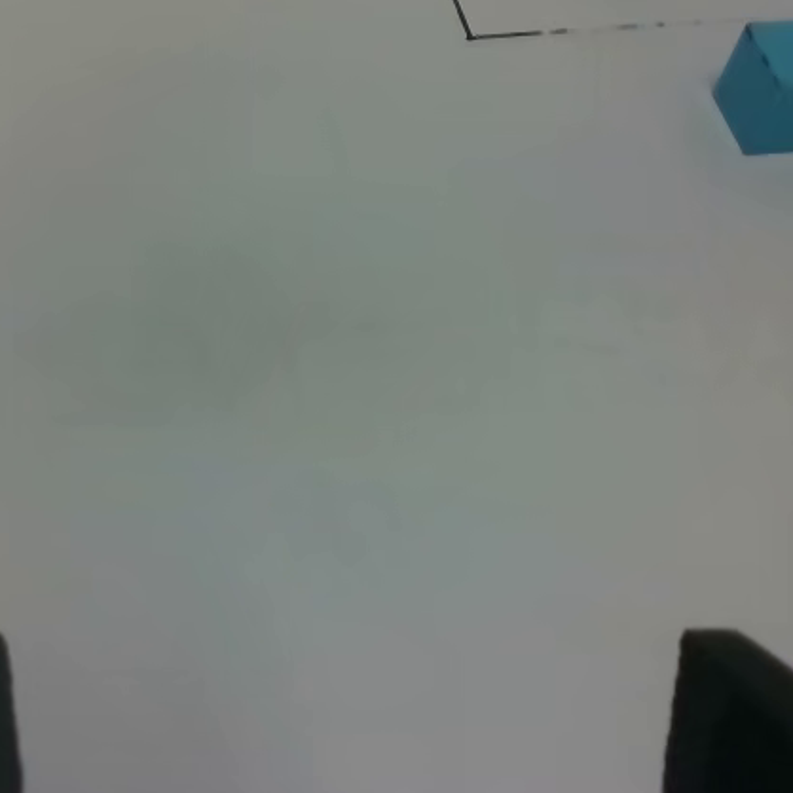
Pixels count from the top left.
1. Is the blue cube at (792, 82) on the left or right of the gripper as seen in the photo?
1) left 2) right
2)
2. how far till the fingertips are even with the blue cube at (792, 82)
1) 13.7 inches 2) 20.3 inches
1)
